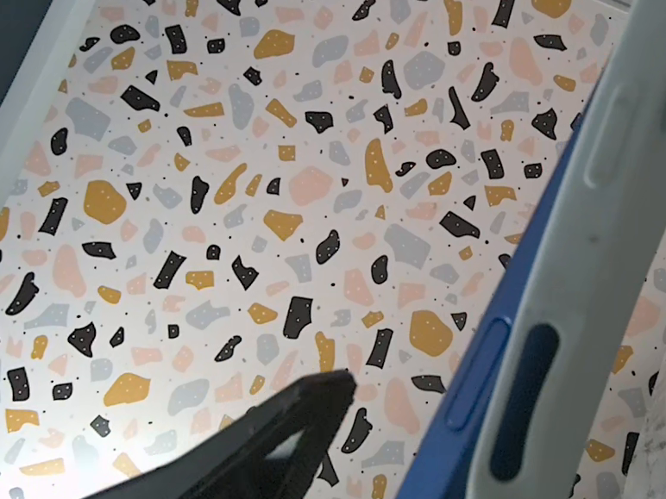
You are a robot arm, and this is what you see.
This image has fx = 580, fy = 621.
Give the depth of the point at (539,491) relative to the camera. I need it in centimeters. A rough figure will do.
I'd say 8 cm.
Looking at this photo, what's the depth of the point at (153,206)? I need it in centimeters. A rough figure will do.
Estimated at 94 cm.
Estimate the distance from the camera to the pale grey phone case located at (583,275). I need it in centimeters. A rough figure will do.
Around 8 cm.
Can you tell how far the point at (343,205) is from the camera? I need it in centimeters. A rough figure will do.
It's about 87 cm away.
